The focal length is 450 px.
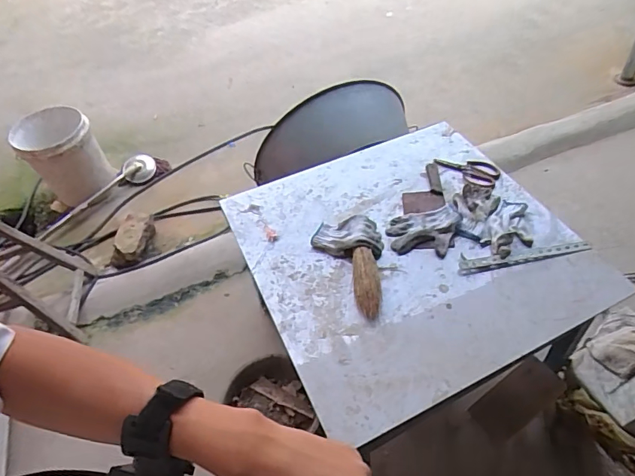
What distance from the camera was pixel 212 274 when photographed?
6.140ft

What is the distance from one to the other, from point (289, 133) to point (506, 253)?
862 millimetres

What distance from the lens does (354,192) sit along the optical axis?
1349mm

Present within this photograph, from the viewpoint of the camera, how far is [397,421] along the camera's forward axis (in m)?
0.889

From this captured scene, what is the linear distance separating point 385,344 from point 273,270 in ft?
1.146

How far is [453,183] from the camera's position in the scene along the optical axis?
4.444 feet

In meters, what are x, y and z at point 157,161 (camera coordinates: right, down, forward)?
(-0.815, -0.392, 2.381)

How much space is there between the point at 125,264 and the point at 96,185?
1.747 feet

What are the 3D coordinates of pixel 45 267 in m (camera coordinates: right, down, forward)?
(-1.047, 0.112, 1.825)

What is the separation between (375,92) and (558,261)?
87.0 cm

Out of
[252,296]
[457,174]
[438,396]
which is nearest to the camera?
[438,396]

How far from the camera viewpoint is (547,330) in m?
0.980

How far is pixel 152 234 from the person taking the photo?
2066 millimetres

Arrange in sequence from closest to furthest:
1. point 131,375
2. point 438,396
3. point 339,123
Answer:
point 131,375 < point 438,396 < point 339,123

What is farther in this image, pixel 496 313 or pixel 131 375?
pixel 496 313

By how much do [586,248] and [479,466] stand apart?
0.742 metres

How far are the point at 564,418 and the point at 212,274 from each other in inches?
53.28

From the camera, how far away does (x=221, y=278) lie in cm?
186.7

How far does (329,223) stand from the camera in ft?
4.132

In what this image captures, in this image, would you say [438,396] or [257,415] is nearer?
[257,415]

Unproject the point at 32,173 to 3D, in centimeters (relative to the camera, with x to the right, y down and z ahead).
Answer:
(-147.8, -33.5, 246.0)

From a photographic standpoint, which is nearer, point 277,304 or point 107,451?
point 277,304

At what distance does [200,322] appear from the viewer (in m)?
1.877
